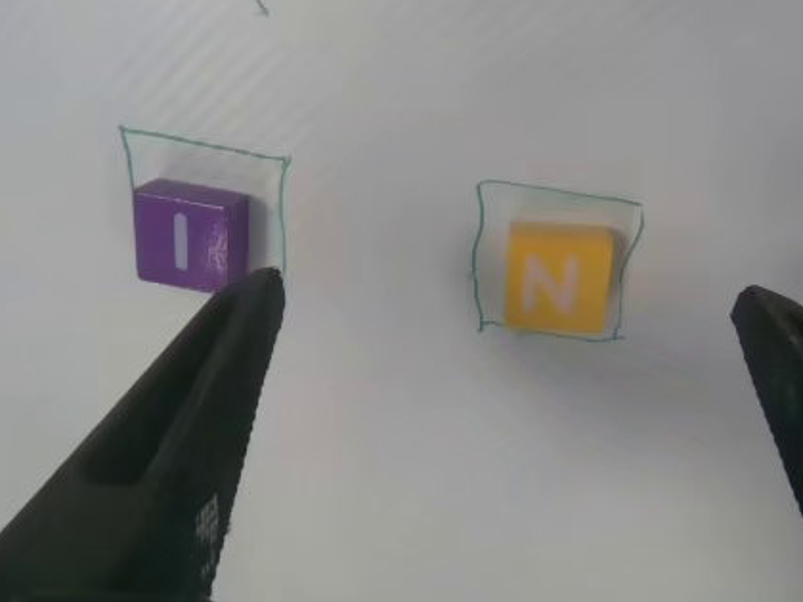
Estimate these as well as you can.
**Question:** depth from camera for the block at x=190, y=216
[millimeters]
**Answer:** Around 182 mm.

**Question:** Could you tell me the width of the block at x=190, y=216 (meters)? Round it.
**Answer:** Around 0.03 m.

